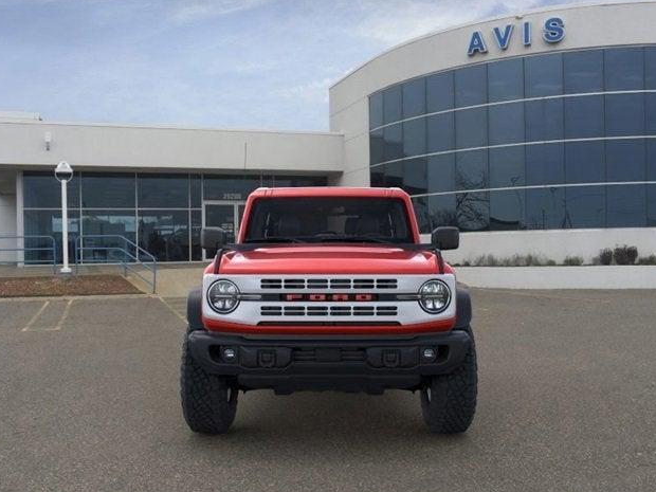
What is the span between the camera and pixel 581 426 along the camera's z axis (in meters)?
5.26

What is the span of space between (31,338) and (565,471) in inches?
328

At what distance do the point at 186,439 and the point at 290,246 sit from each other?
1.73 m

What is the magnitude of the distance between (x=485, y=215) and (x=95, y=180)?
14.3 meters

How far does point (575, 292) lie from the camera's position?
17377 millimetres

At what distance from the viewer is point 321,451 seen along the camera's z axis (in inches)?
185

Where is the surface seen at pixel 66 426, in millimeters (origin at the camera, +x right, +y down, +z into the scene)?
(-2182, 1508, 5340)

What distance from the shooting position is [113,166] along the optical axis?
23.1 metres

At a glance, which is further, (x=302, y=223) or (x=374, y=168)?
(x=374, y=168)

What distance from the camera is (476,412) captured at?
572cm

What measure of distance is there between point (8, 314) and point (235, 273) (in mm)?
9777

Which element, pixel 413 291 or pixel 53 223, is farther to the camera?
pixel 53 223

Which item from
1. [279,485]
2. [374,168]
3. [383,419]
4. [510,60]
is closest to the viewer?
[279,485]

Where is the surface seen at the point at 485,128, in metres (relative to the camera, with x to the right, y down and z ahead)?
(5.17, -3.86, 21.08)

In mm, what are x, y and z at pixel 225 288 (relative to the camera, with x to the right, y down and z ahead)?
(-716, 297, 4493)

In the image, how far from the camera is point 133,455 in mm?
4620

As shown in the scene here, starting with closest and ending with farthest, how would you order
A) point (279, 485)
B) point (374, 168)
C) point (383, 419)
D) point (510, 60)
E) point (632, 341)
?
point (279, 485)
point (383, 419)
point (632, 341)
point (510, 60)
point (374, 168)

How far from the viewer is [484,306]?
14.0m

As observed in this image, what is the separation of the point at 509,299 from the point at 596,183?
660 centimetres

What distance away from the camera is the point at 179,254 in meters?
24.8

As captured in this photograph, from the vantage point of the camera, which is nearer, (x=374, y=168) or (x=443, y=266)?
(x=443, y=266)

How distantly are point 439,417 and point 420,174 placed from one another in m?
18.3

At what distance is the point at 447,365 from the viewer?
4387 millimetres
